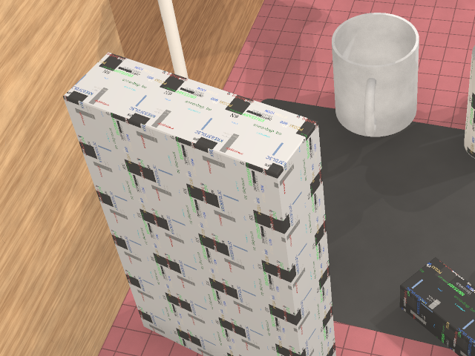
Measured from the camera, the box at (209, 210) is 640 millimetres away.
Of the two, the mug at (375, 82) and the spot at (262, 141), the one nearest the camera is the spot at (262, 141).
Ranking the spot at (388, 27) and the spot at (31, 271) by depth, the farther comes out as the spot at (31, 271).
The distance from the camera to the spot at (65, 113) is 1286 millimetres.
